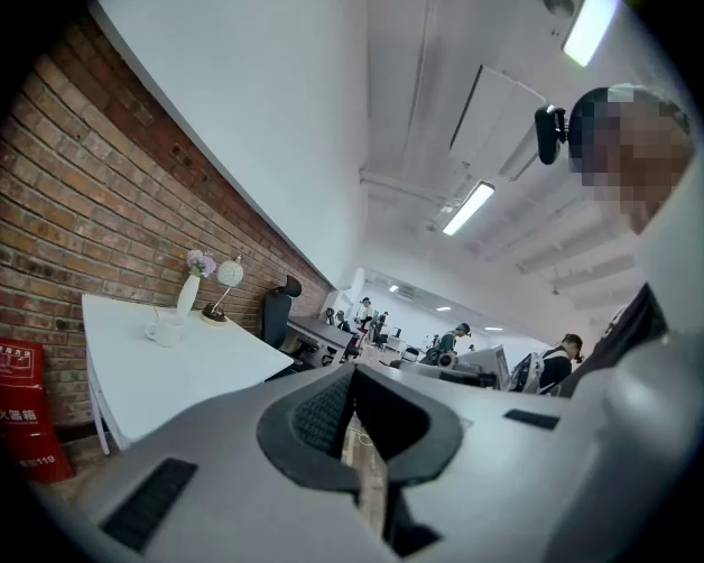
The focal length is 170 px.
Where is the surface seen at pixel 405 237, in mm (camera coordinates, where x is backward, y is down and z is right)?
(-3800, -1043, 1248)

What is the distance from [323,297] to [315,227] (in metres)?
1.928

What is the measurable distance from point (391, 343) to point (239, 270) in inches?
201.21

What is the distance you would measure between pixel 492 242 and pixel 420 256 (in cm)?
159.6

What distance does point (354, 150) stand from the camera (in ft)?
5.325

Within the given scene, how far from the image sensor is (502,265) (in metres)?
3.390

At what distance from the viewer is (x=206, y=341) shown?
598 mm

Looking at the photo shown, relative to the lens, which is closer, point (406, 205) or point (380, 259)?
point (406, 205)

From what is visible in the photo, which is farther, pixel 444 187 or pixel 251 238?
pixel 444 187

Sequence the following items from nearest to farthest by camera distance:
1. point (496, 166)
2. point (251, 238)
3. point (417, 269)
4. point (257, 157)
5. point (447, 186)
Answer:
point (257, 157) → point (251, 238) → point (496, 166) → point (447, 186) → point (417, 269)

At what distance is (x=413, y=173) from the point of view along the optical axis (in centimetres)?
214.3

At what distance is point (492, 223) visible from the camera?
240.3 cm

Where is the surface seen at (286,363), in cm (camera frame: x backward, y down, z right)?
(-82.1, 44.0, -35.0)

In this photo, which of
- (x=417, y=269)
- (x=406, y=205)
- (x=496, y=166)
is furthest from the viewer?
(x=417, y=269)

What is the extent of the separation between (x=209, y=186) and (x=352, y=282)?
346.8 centimetres

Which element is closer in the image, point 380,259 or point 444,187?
point 444,187

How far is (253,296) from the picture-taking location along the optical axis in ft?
4.236

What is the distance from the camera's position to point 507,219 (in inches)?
84.21

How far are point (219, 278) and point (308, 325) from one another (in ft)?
5.020

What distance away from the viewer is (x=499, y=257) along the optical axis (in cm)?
317.3

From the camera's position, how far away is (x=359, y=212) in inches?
113.30

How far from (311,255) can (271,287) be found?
1.698 ft

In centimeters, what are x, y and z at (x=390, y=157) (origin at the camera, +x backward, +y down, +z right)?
(-202.7, -173.9, 53.7)
